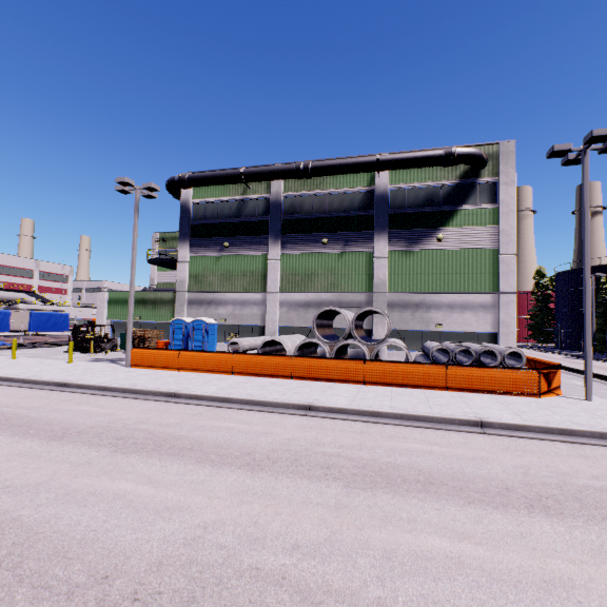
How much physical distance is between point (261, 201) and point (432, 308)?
599 inches

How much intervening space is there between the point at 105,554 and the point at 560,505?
265 inches

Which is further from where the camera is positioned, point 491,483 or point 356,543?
point 491,483

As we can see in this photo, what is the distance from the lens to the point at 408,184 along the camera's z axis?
2379 centimetres

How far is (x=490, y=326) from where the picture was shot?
21787 mm

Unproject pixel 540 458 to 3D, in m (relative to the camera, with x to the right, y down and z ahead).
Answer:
(5.26, 3.45, 7.41)

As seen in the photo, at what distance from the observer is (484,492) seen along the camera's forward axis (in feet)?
19.0

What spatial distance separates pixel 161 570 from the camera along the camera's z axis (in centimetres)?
380

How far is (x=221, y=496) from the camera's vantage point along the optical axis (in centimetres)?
545

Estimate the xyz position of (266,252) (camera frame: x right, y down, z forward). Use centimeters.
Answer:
(-289, -398, 2632)

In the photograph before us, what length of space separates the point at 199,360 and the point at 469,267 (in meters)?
17.9

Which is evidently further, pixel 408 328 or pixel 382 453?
pixel 408 328

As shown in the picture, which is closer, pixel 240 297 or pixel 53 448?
pixel 53 448

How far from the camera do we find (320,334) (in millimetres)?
19053

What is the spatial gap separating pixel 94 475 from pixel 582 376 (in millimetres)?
28582

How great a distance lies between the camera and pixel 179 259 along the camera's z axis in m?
28.1

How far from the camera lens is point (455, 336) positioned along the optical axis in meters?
22.4

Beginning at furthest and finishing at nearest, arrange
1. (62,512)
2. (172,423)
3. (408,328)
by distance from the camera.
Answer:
(408,328), (172,423), (62,512)

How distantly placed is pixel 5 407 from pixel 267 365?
9.24 metres

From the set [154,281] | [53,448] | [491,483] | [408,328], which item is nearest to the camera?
[491,483]

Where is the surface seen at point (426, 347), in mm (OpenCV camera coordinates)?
(7227, 2569, 19717)

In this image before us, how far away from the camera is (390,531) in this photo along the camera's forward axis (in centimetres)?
463

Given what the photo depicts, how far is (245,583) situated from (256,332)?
74.7ft
